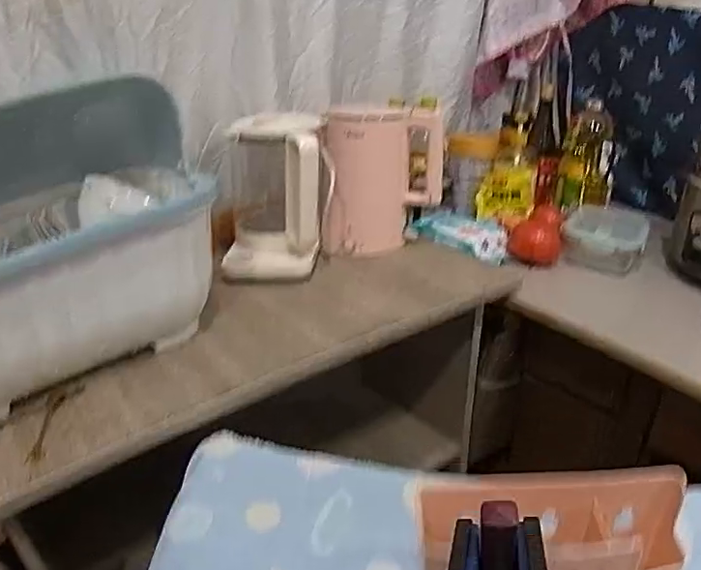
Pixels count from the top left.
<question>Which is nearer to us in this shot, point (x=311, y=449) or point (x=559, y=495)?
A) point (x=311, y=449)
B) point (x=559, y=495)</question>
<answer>B</answer>
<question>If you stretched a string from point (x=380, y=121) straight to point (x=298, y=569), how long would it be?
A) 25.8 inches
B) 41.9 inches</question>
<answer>A</answer>
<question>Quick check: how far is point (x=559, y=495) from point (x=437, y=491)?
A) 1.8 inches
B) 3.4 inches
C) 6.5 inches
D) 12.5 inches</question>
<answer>B</answer>
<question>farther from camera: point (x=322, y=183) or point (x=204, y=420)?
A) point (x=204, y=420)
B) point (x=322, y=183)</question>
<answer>B</answer>
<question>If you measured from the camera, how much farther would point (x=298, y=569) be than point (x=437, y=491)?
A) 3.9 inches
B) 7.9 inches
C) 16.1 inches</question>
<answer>A</answer>
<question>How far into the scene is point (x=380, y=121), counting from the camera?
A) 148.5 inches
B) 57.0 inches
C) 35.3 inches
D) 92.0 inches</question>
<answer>C</answer>
